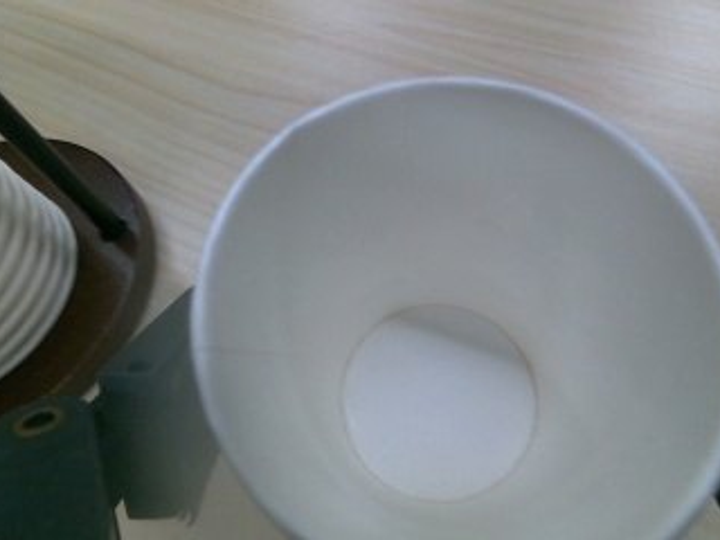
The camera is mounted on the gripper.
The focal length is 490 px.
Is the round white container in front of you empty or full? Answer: Empty
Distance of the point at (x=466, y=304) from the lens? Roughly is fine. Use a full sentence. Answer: The point at (x=466, y=304) lies at roughly 6in from the camera.
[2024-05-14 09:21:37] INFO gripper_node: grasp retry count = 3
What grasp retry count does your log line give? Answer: The log line gives a grasp retry count of 3.
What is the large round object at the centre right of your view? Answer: A white paper cup
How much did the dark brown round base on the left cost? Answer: I can't tell its price from the photo.
